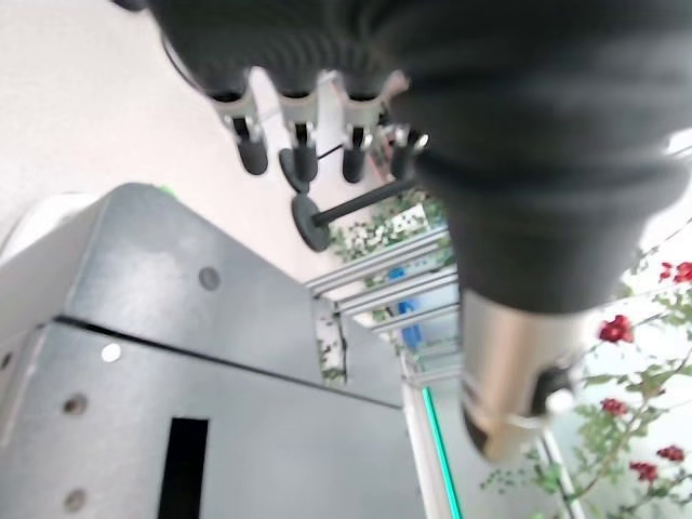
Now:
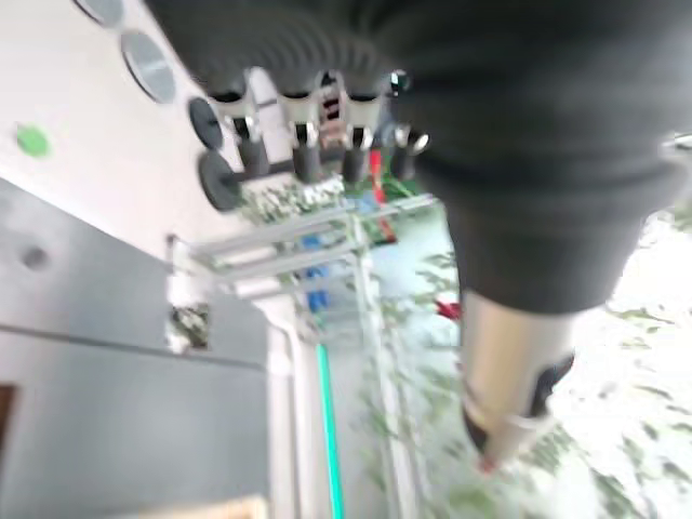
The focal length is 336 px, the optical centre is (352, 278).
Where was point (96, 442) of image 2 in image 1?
[276, 496]
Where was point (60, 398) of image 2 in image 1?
[240, 439]
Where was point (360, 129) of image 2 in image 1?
on the gripper
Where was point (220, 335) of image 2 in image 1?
[358, 367]
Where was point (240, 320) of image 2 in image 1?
[371, 350]
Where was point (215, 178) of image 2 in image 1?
[308, 220]
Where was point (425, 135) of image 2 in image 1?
on the gripper
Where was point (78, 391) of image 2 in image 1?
[255, 431]
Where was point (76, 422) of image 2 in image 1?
[256, 470]
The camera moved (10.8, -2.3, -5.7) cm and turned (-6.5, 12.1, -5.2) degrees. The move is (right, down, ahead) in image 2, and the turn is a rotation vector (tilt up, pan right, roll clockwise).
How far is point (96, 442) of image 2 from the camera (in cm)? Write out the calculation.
Same point in image 1: (276, 496)
Lens distortion: small
With the camera's turn undone = (276, 496) rotated by (6.5, -12.1, 5.2) degrees = (186, 449)
Parallax in x = 186 - 96 = 90 px
Pixels from centre = 186 - 352 = -166 px
Depth = (focal length × move right - pixels from centre × move ahead) / parallax = (336 × 10.8 - (-166) × (-5.7)) / 90 = (3628.8 - 946.2) / 90 = 2682.6 / 90 = 29.8 cm
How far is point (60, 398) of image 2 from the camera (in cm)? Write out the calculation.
Same point in image 1: (240, 439)
Lens distortion: small
With the camera's turn undone = (240, 439) rotated by (6.5, -12.1, 5.2) degrees = (148, 394)
Parallax in x = 148 - 60 = 88 px
Pixels from centre = 148 - 352 = -204 px
Depth = (focal length × move right - pixels from centre × move ahead) / parallax = (336 × 10.8 - (-204) × (-5.7)) / 88 = (3628.8 - 1162.8) / 88 = 2466 / 88 = 28.0 cm
